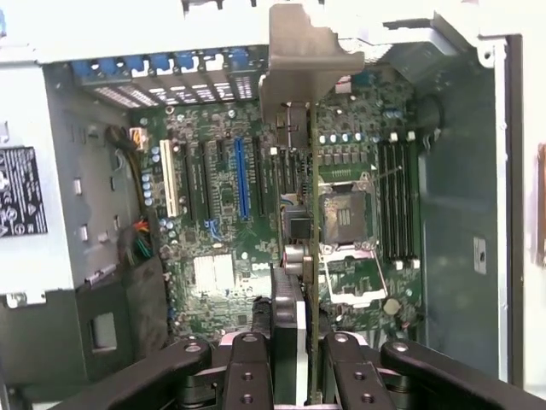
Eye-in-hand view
1. How far does the camera sit from the surface at (x=75, y=173) (cm)?
26.7
2. If you stretched a string from the surface at (x=524, y=365) straight to the surface at (x=411, y=351), how long would it be (cm)?
23.9
3. How long would a straight line from the surface at (x=95, y=125) to the surface at (x=75, y=173) be (cm)?
6.3
4. Tell me if the surface at (x=524, y=365) is nearer to the camera than 11 cm. Answer yes or no.
no
